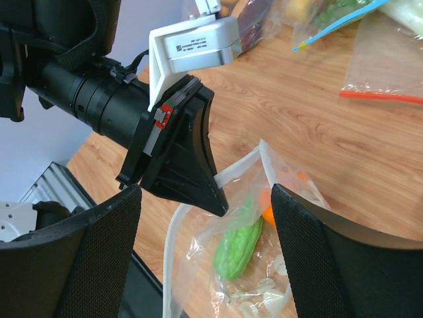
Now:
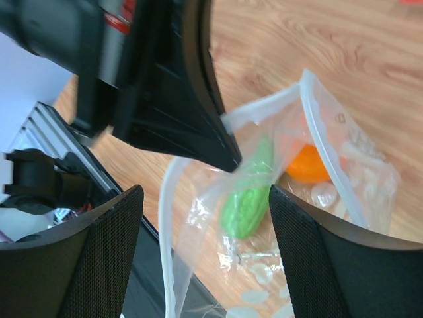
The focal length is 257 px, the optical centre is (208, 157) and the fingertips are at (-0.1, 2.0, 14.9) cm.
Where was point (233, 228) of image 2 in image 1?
[223, 268]
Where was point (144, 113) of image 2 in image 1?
[163, 172]
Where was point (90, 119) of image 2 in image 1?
[131, 175]
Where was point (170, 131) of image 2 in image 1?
[180, 185]
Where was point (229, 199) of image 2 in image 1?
[220, 243]
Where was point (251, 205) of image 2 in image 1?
[238, 249]
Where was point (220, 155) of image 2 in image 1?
[213, 203]
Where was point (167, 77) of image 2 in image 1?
[180, 151]
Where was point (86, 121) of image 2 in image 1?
[128, 176]
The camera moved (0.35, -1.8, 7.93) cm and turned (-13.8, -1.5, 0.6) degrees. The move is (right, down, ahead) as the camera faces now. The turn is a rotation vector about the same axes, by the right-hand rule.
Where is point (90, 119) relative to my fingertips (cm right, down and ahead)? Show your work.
In image 1: (131, 175)
Lens distortion: small
Without the rotation = (131, 175) rotated by (13.8, 1.5, -0.6) degrees = (137, 114)
Parallax in x = 137 - 90 = 47 px
Pixels from centre = 137 - 208 = -71 px
Depth = (focal length * move right - pixels from centre * move ahead) / parallax = (257 * 0.35 - (-71) * 7.93) / 47 = (89.95 - (-563.03)) / 47 = 652.98 / 47 = 13.9 cm
Right of the camera = (x - centre x) * depth / focal length = (90 - 208) * 13.9 / 257 = -6.4 cm
Down from the camera = (y - centre y) * depth / focal length = (119 - 157) * 13.9 / 257 = -2.1 cm
Offset = (right, down, depth) - fingertips = (-6.4, -2.1, 13.9) - (-0.1, 2.0, 14.9) = (-6.3, -4.1, -1.0) cm
Would the fingertips close on that exact spot? no
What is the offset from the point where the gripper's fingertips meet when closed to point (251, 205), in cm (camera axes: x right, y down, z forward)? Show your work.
In image 1: (238, 249)
Lens distortion: small
Without the rotation = (238, 249) rotated by (13.8, 1.5, -0.6) degrees = (244, 183)
Parallax in y = 183 - 205 = -22 px
Pixels from centre = 183 - 157 = 26 px
Depth = (focal length * move down - pixels from centre * move ahead) / parallax = (257 * (-1.8) - 26 * 7.93) / (-22) = (-462.6 - 206.18) / (-22) = -668.78 / (-22) = 30.4 cm
Right of the camera = (x - centre x) * depth / focal length = (251 - 208) * 30.4 / 257 = 5.1 cm
Down from the camera = (y - centre y) * depth / focal length = (205 - 157) * 30.4 / 257 = 5.7 cm
Offset = (right, down, depth) - fingertips = (5.1, 5.7, 30.4) - (-0.1, 2.0, 14.9) = (5.2, 3.7, 15.5) cm
Would the fingertips close on that exact spot? no
